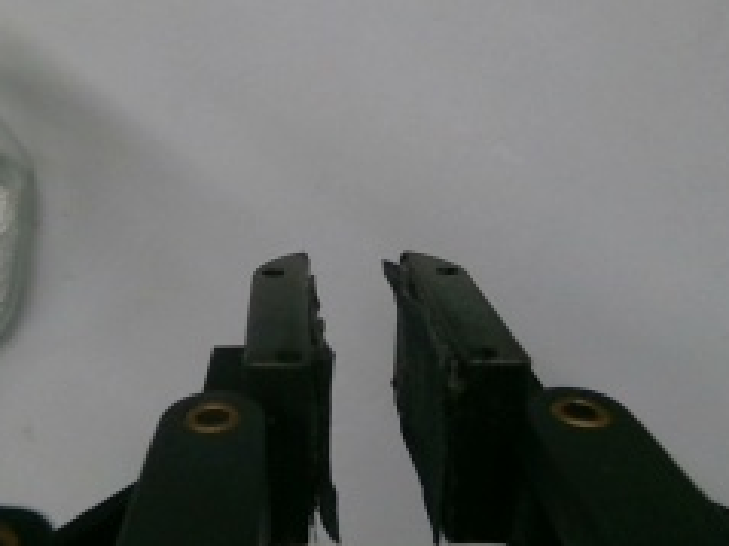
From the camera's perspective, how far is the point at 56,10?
22.2 cm

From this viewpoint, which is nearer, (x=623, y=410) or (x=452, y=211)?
(x=623, y=410)

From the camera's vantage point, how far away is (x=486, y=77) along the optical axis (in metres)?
0.227

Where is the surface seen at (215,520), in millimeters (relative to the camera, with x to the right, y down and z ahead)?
(-14, 22, 59)

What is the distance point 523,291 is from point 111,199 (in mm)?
126

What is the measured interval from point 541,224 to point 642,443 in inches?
5.56

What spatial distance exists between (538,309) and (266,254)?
8.0 centimetres

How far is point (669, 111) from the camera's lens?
0.229 meters

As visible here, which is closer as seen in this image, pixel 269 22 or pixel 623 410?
pixel 623 410

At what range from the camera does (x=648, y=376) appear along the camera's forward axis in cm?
19.2

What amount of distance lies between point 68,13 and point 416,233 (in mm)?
145

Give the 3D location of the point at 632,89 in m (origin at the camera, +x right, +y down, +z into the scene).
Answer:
(0.089, -0.062, 0.231)

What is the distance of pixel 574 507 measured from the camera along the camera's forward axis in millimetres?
65

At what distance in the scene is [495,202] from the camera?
0.209 metres

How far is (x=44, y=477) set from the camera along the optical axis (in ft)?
0.541

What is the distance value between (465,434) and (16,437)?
0.456 ft

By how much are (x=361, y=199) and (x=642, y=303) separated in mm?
87

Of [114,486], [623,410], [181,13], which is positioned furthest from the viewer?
[181,13]

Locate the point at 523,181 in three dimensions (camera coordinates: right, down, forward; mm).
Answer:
(49, -29, 213)

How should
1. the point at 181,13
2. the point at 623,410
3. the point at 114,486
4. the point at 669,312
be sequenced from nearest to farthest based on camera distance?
the point at 623,410
the point at 114,486
the point at 669,312
the point at 181,13

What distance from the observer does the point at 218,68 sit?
0.219 metres

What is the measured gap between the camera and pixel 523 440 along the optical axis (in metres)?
0.078

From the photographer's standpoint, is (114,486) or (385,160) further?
(385,160)
